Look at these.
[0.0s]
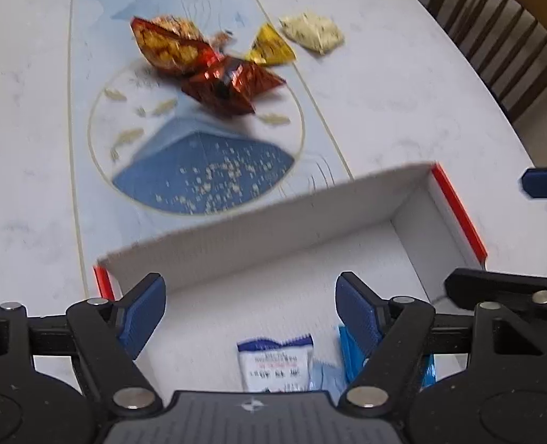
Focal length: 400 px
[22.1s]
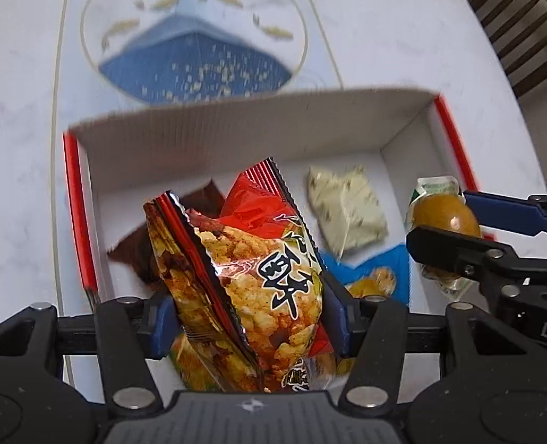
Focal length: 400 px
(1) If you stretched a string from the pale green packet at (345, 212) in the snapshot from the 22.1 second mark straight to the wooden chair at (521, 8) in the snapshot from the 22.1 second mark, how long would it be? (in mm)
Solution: 1028 mm
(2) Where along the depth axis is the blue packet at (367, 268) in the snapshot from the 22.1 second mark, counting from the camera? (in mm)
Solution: 320 mm
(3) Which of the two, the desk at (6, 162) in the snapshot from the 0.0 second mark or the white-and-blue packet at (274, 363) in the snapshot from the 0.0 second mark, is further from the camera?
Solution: the desk
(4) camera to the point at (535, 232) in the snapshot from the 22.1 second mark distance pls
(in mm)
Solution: 182 mm
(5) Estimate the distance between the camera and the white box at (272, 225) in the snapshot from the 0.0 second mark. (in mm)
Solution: 304 mm
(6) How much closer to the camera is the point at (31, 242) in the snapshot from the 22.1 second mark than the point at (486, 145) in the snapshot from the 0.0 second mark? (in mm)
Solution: 207 mm
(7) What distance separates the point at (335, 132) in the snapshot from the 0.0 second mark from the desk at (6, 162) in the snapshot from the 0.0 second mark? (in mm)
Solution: 383 mm
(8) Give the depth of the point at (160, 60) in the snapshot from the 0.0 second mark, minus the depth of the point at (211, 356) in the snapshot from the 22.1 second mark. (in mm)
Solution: 290 mm
